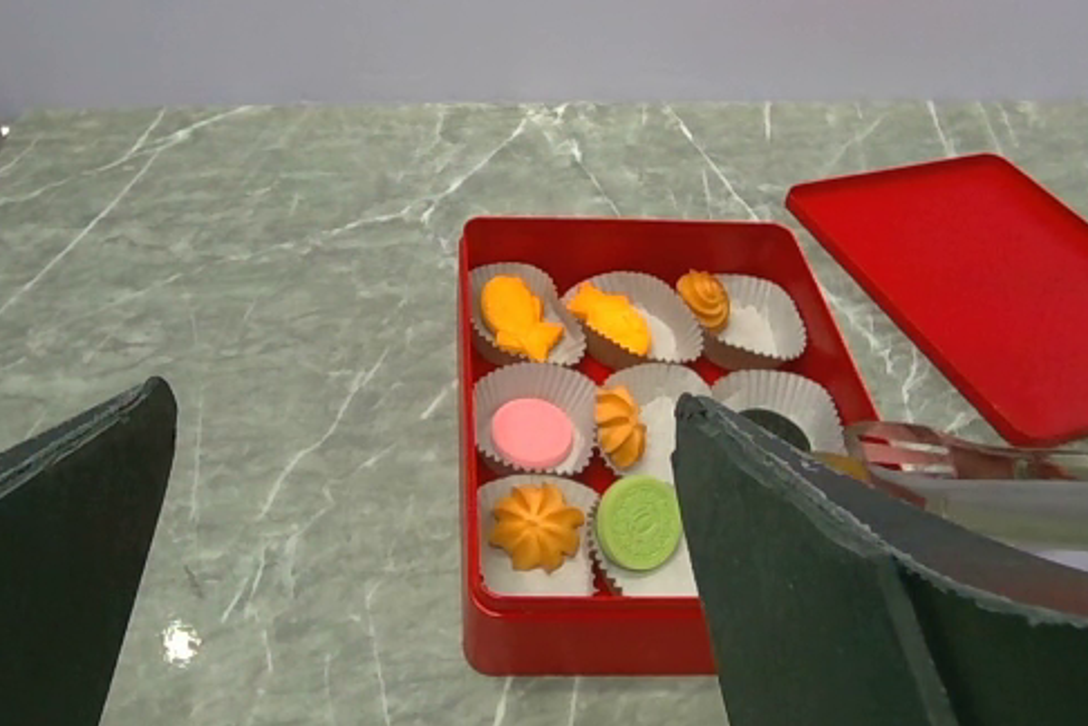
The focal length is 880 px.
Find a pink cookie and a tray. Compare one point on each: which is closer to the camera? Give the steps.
Pink cookie: at (531, 429), depth ≈ 47.3 cm
Tray: at (1044, 321), depth ≈ 55.9 cm
Compare the depths: 47.3 < 55.9
Answer: pink cookie
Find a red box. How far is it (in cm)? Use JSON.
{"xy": [601, 635], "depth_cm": 35.9}
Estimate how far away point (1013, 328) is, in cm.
55.5
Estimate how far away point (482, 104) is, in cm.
73.5
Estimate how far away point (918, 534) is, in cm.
8.7
